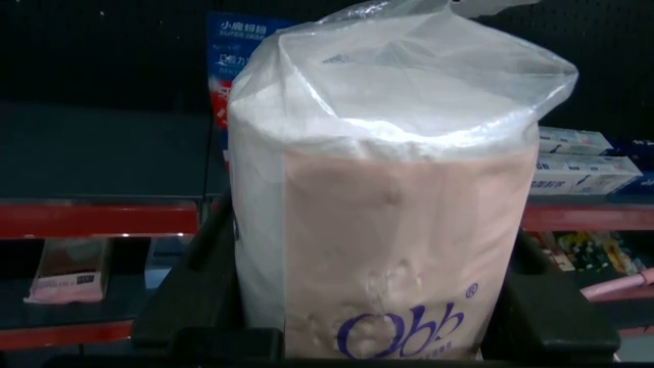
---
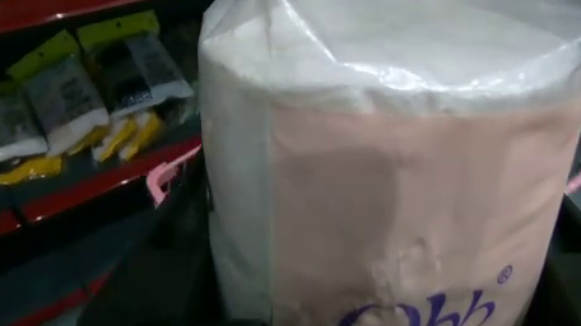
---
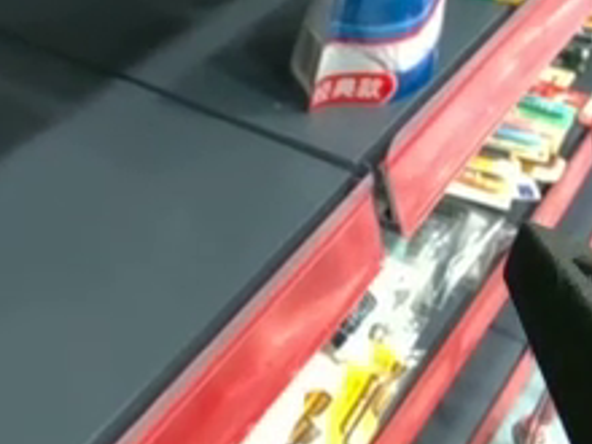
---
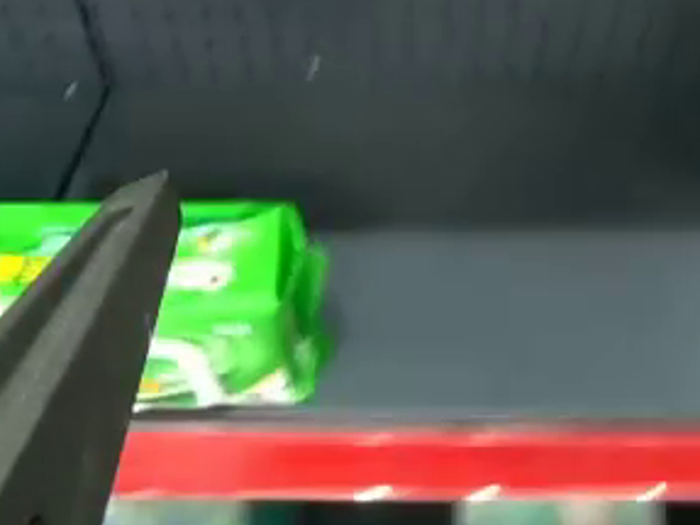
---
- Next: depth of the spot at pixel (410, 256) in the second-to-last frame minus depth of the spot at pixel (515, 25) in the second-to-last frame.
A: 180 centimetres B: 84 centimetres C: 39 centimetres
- C
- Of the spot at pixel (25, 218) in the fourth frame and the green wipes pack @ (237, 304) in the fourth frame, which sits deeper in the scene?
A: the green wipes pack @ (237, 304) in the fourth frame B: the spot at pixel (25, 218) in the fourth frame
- B
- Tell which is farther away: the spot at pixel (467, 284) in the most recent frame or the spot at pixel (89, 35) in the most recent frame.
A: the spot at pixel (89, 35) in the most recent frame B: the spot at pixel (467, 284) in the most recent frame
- A
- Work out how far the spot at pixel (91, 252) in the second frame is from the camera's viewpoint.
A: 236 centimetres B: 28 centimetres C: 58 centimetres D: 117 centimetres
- D
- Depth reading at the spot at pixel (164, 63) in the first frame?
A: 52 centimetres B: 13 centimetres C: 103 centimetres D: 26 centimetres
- A
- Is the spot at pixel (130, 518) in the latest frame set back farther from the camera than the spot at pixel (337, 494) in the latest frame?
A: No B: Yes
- B
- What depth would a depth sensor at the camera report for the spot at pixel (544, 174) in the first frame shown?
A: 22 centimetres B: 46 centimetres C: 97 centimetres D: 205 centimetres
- B
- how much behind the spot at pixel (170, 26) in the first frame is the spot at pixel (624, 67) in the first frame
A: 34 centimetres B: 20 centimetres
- B
